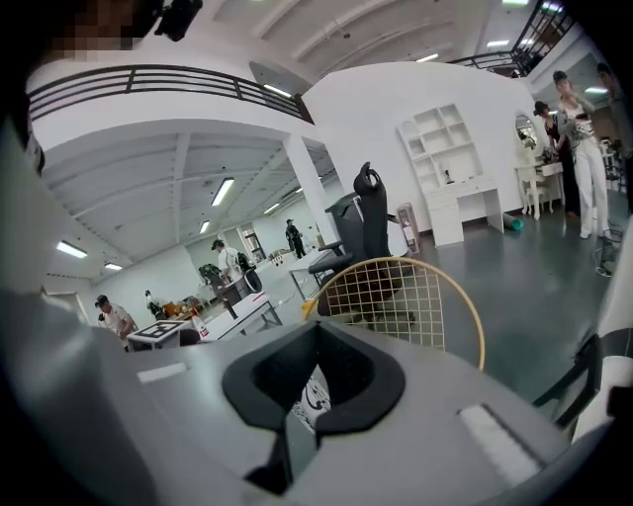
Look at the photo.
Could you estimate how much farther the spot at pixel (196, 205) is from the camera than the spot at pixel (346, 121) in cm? Approximately 84 centimetres.
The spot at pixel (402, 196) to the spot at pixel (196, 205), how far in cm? Estimated: 440 centimetres.
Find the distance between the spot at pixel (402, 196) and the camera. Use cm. It's about 216 centimetres away.
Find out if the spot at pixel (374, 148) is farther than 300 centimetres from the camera No.
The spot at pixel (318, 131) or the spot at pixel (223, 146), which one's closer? The spot at pixel (223, 146).
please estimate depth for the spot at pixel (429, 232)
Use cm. Somewhere near 210 centimetres.
